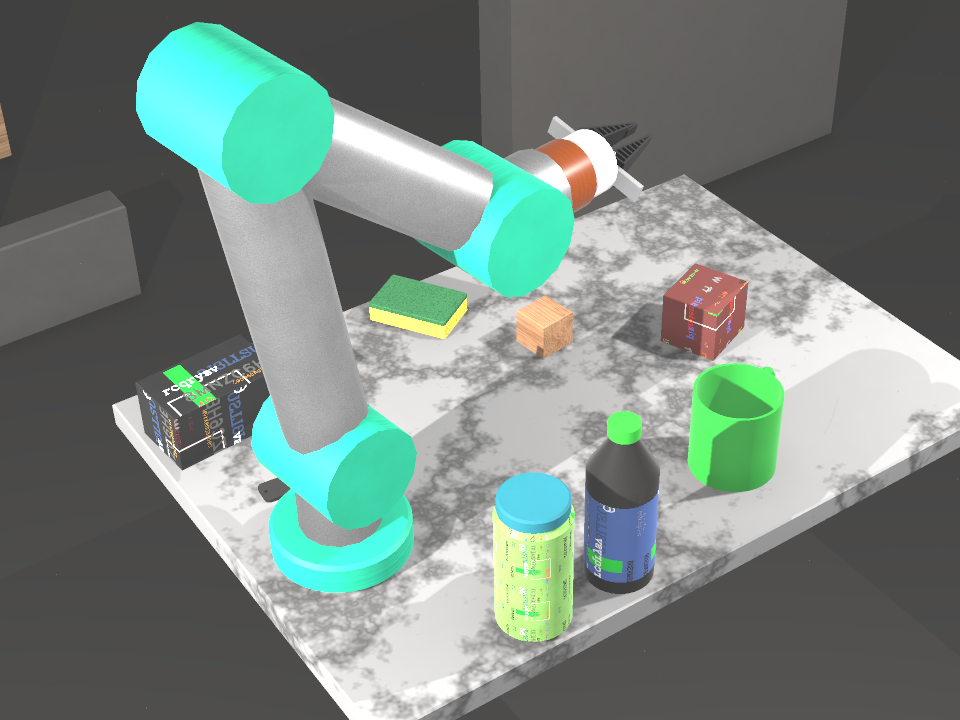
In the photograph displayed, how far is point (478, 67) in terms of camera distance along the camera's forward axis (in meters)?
4.18

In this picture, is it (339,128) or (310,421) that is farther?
(310,421)

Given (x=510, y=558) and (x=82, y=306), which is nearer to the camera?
(x=510, y=558)

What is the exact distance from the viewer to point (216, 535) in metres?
1.64

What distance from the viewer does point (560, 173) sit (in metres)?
1.51

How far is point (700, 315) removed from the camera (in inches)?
70.98

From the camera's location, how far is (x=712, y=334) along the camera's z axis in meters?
1.81

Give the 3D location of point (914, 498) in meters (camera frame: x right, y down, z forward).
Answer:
(0.754, 0.240, 2.935)

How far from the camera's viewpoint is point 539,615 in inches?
58.58

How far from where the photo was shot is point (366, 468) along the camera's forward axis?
4.916 ft

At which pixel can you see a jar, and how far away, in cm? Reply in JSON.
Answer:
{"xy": [533, 556], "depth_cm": 144.2}

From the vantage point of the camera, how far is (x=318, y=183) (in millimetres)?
1320

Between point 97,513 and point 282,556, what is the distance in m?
1.47

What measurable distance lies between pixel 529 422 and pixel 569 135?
330mm

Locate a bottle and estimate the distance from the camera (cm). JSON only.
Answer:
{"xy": [621, 509], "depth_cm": 149.4}

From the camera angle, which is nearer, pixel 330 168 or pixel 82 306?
pixel 330 168

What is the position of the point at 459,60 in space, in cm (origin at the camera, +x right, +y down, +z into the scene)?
(-5.1, -74.6, 421.1)

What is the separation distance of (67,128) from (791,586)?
2.12 m

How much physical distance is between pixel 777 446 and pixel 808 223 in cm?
202.6
